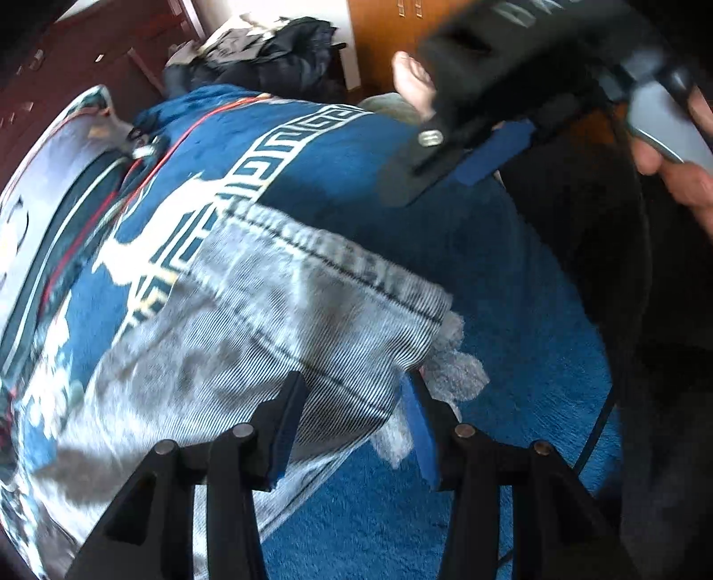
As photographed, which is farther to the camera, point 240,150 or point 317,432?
point 240,150

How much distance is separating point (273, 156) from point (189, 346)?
0.610 feet

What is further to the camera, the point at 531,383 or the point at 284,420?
the point at 531,383

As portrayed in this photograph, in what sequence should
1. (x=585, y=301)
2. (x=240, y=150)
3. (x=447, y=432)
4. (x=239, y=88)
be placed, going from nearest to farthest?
(x=447, y=432), (x=585, y=301), (x=240, y=150), (x=239, y=88)

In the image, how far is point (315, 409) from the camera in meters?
0.117

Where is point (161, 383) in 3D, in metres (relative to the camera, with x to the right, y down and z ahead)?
(-0.108, 0.043, 0.123)

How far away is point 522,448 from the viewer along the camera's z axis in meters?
0.067

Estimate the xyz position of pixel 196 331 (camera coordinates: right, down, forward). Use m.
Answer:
(-0.089, 0.014, 0.138)

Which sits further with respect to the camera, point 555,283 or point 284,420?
point 555,283

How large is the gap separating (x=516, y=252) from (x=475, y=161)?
2.70 inches

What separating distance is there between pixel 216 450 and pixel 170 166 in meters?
0.364

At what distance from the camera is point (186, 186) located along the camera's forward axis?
23.7 cm

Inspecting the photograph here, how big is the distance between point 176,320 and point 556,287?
0.798 feet

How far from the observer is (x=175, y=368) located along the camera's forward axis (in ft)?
0.416

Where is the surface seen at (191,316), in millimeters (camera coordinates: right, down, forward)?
(-96, 6, 143)

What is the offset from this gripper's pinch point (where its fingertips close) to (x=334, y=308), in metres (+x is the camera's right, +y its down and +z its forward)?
(-0.008, -0.034, 0.002)

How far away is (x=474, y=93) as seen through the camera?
43mm

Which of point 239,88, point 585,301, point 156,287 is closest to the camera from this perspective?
point 585,301

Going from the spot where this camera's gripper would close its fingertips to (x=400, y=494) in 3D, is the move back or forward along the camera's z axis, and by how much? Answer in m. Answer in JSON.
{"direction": "back", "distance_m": 0.020}

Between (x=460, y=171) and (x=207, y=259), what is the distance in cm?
16.7

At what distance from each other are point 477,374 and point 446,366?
0.058 ft

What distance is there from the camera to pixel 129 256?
0.216 m

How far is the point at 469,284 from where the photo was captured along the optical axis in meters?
0.153

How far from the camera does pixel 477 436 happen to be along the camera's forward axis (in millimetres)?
71

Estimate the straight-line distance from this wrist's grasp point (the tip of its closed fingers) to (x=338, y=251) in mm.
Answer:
64

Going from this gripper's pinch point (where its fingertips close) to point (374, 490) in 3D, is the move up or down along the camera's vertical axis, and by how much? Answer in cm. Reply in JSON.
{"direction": "down", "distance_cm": 5.6}

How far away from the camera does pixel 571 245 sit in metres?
0.142
